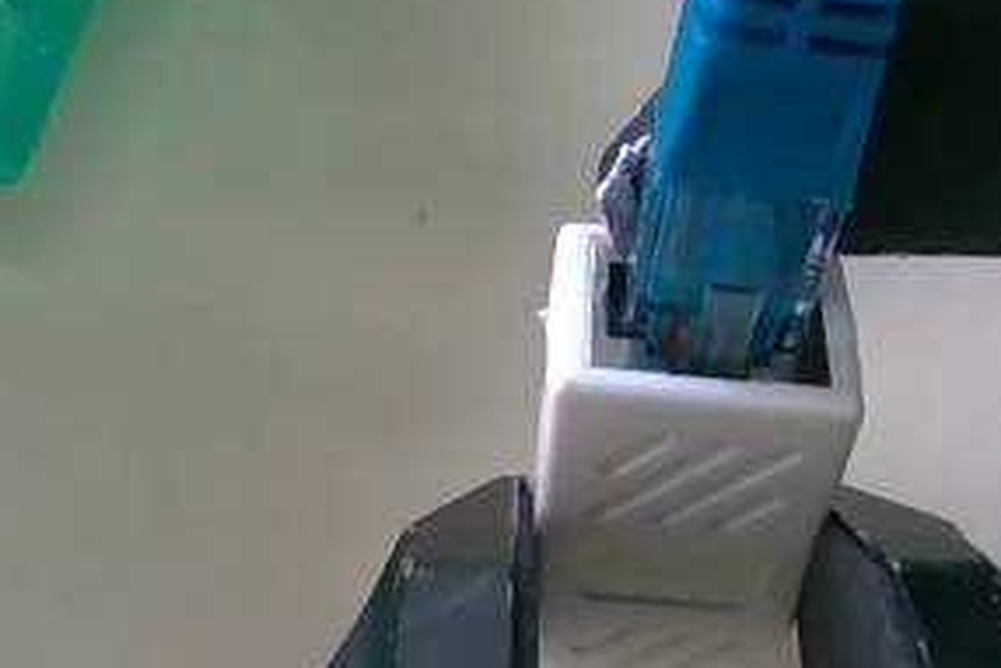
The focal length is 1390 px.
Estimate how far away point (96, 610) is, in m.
0.116
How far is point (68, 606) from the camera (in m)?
0.116
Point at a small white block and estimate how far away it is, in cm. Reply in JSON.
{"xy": [684, 487], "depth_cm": 8.7}
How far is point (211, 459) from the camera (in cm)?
12.3
